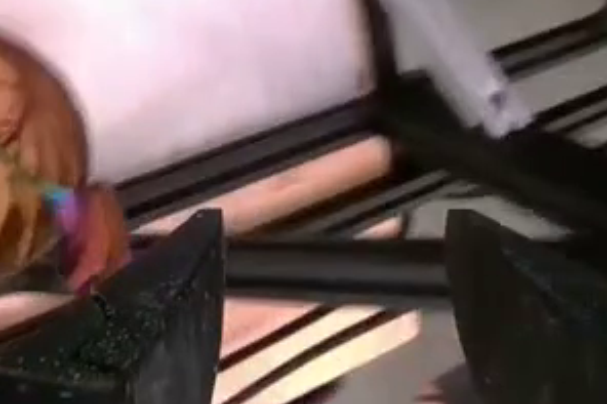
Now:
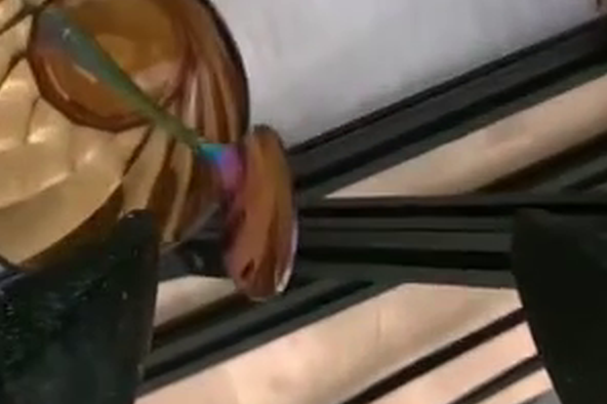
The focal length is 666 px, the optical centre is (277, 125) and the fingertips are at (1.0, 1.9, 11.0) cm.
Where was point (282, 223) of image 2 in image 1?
[117, 251]
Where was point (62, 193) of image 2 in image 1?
out of view
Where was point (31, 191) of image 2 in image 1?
out of view
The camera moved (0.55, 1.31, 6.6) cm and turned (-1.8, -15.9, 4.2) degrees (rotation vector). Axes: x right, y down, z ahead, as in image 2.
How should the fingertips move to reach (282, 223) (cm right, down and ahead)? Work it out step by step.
Match in image 1: (117, 251)
Lens distortion: too large to triangulate
Estimated depth ≈ 13.8 cm
Right of the camera = (x - centre x) * depth / focal length = (282 - 277) * 13.8 / 666 = 0.1 cm
Down from the camera = (y - centre y) * depth / focal length = (223 - 125) * 13.8 / 666 = 2.0 cm
Offset = (right, down, depth) - fingertips = (0.1, 2.0, 13.8) - (1.0, 1.9, 11.0) = (-0.9, 0.1, 2.8) cm
Is that point where the fingertips would close? no
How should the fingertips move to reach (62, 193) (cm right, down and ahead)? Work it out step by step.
Match in image 1: out of view, so can't triangulate
Estimated depth ≈ 17.2 cm
Right of the camera = (x - centre x) * depth / focal length = (62 - 277) * 17.2 / 666 = -5.6 cm
Down from the camera = (y - centre y) * depth / focal length = (193 - 125) * 17.2 / 666 = 1.8 cm
Offset = (right, down, depth) - fingertips = (-5.6, 1.8, 17.2) - (1.0, 1.9, 11.0) = (-6.6, -0.1, 6.2) cm
Is that point where the fingertips would close? no
